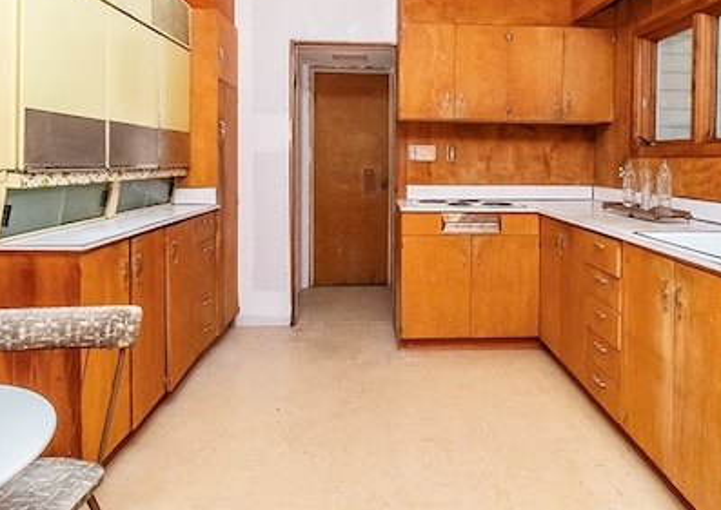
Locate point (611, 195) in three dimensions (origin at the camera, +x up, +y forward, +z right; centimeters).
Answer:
(42, 425, 178)

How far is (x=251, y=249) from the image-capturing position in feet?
15.7

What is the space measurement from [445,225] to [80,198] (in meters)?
2.15

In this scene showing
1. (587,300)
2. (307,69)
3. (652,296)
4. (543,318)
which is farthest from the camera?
(307,69)

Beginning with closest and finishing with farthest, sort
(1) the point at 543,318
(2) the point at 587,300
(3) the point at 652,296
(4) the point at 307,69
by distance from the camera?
(3) the point at 652,296
(2) the point at 587,300
(1) the point at 543,318
(4) the point at 307,69

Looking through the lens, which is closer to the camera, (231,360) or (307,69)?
(231,360)

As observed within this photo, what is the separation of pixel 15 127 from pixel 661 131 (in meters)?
3.49

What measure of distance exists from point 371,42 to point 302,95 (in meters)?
1.41

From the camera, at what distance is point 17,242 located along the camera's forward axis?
2336mm

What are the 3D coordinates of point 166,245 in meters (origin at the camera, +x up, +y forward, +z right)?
(0.06, 3.16, -0.94)

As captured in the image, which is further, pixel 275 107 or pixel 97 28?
pixel 275 107

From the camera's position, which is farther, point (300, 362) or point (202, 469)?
point (300, 362)

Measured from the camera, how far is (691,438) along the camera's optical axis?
209cm

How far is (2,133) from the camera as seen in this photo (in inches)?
87.7

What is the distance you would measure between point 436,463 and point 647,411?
2.87ft

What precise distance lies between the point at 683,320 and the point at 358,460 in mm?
1420

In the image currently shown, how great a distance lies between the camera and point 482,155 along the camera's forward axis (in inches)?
180

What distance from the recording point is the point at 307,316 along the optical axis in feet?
16.9

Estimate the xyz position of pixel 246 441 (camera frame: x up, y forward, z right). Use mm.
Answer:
(-817, 2922, -495)

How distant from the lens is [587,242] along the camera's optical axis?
309cm

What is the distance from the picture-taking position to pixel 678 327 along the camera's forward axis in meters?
2.15

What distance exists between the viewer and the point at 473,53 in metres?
4.12

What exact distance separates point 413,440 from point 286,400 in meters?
0.81
